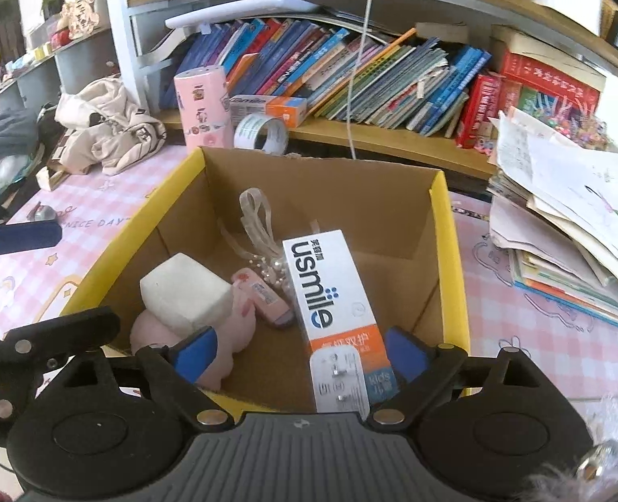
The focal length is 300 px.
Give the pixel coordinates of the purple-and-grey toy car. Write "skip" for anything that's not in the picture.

skip

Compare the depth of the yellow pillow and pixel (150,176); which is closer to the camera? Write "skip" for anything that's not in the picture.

skip

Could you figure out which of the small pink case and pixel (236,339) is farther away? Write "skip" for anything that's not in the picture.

The small pink case.

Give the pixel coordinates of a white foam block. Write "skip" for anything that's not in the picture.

(185,293)

